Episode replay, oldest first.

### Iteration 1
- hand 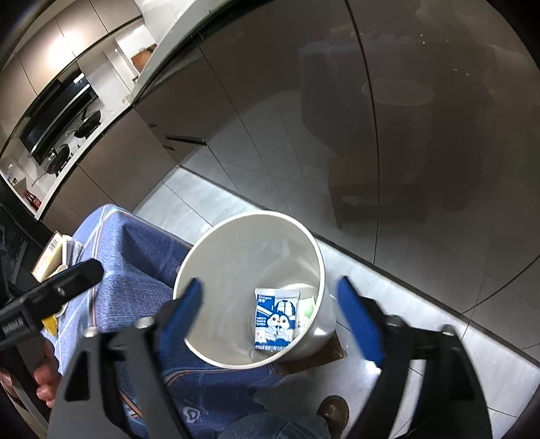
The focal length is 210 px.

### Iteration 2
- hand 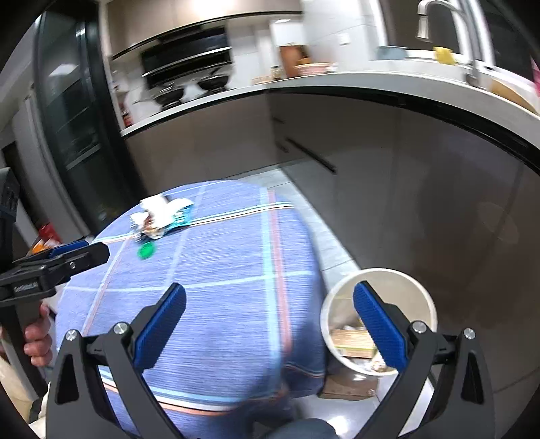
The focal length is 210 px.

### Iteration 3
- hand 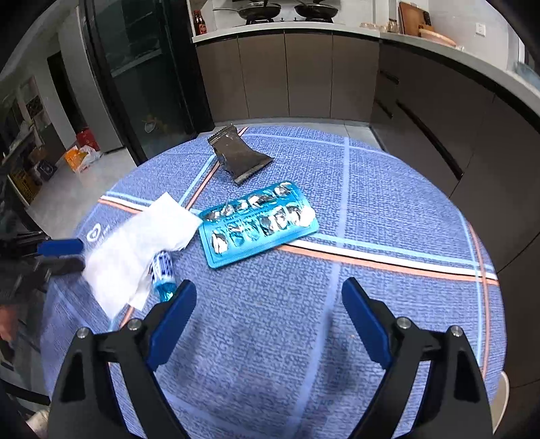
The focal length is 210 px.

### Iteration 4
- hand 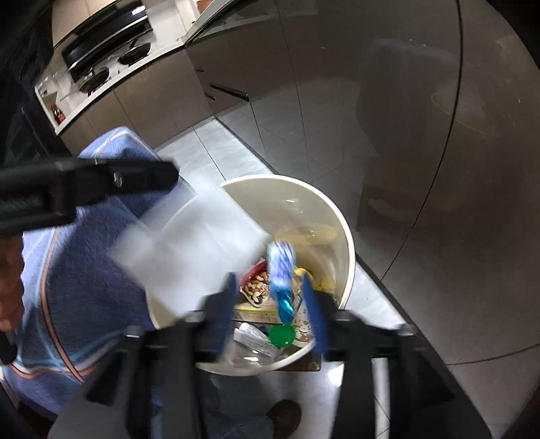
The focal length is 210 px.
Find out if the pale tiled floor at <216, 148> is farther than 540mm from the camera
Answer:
yes
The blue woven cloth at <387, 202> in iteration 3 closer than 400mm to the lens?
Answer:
yes
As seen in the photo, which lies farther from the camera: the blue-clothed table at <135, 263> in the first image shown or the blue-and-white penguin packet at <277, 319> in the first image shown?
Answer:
the blue-and-white penguin packet
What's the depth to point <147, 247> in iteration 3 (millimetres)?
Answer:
161mm
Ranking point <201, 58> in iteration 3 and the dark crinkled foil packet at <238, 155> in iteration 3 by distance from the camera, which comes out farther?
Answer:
point <201, 58> in iteration 3
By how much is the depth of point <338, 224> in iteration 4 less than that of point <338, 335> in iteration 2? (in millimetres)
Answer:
191mm
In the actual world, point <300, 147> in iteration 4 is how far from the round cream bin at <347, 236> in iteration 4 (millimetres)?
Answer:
438mm
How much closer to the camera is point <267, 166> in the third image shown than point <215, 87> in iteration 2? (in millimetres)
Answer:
1282mm
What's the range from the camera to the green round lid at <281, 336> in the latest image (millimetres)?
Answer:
230mm
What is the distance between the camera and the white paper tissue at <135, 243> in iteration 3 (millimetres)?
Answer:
162mm
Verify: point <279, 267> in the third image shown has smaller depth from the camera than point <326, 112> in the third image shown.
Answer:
yes
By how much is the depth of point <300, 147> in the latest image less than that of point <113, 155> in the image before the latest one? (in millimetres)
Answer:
1008mm
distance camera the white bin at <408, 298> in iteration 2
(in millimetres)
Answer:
301mm
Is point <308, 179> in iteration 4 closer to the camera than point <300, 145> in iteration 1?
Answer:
no
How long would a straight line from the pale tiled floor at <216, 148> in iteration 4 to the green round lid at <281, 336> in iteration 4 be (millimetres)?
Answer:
1210mm
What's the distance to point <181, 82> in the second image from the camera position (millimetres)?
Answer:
1528mm
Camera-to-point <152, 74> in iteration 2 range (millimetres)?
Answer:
1328mm
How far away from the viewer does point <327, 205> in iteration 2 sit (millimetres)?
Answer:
1019mm
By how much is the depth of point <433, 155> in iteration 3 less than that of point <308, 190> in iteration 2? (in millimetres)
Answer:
638mm
